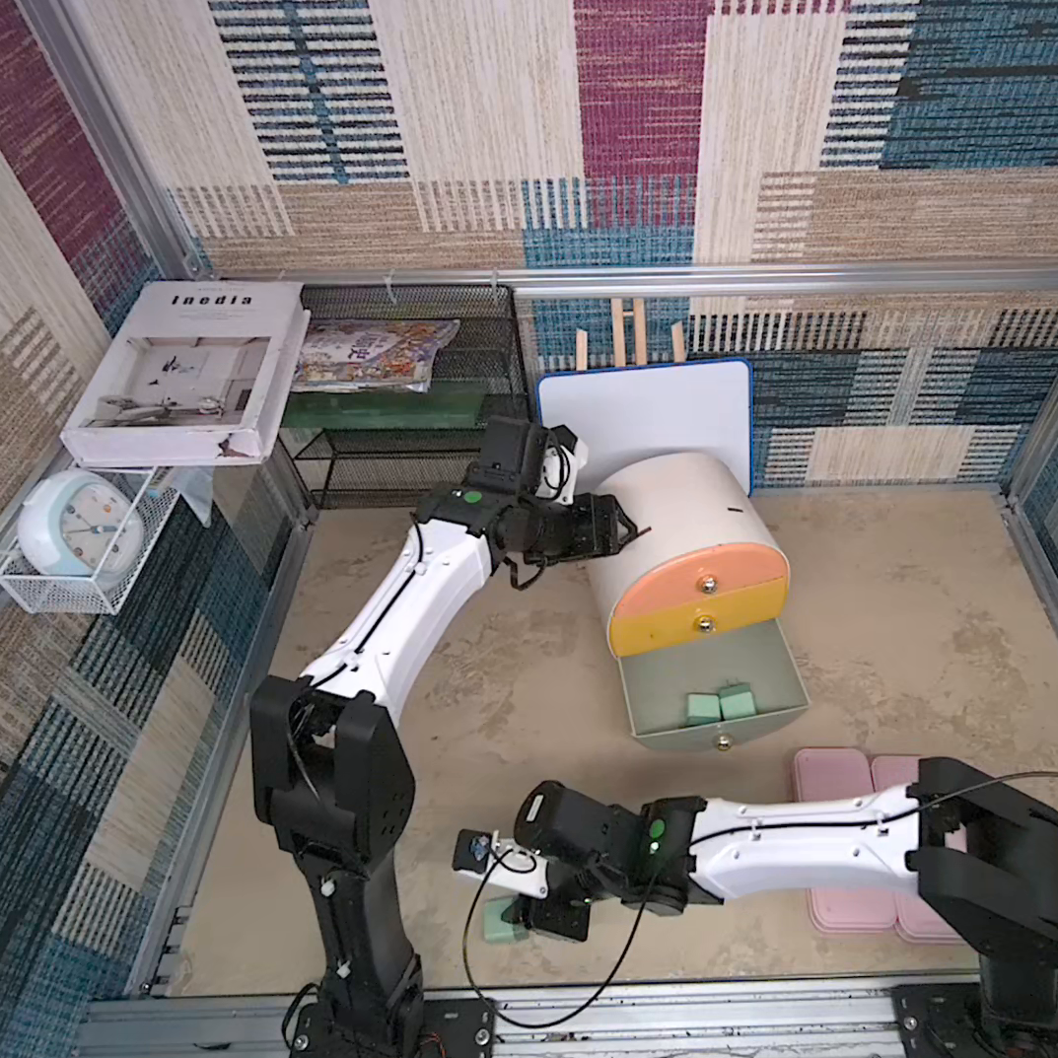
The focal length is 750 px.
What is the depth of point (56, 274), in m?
0.749
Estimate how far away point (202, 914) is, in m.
0.842
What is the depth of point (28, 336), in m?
0.713
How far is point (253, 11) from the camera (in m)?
0.735
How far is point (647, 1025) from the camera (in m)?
0.775
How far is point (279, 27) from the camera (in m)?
0.746
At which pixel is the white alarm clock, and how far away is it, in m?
(72, 522), 0.658 m
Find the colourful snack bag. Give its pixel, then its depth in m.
(381, 354), 0.854 m
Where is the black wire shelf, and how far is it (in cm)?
(399, 392), 83.0 cm
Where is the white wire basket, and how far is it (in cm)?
(86, 534), 66.6 cm
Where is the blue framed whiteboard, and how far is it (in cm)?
(704, 408), 106.9 cm
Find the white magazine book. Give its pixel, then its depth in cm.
(195, 373), 76.4 cm
